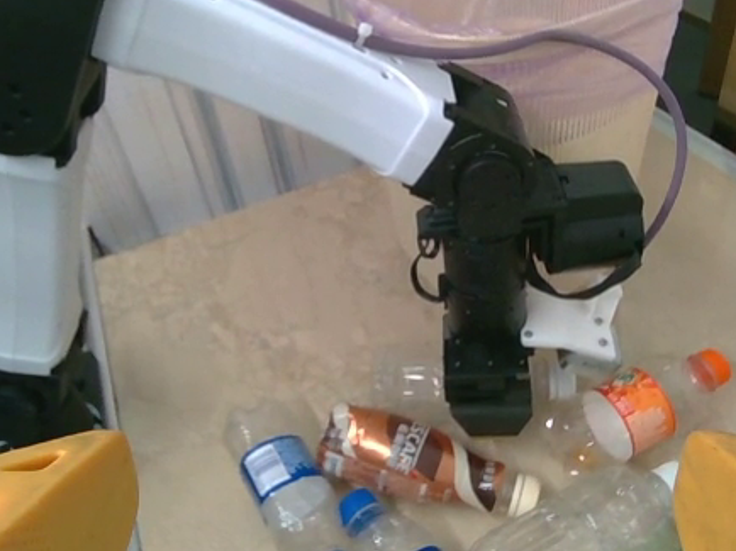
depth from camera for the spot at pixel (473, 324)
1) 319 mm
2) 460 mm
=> 2) 460 mm
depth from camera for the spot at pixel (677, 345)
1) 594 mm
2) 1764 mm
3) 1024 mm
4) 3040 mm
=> 1) 594 mm
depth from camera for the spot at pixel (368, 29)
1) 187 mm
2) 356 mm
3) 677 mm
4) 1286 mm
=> 2) 356 mm
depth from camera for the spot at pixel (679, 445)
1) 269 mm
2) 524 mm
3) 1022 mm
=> 2) 524 mm
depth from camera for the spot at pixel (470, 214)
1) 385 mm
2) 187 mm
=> 1) 385 mm
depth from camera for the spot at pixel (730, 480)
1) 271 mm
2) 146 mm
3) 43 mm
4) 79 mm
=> 4) 79 mm
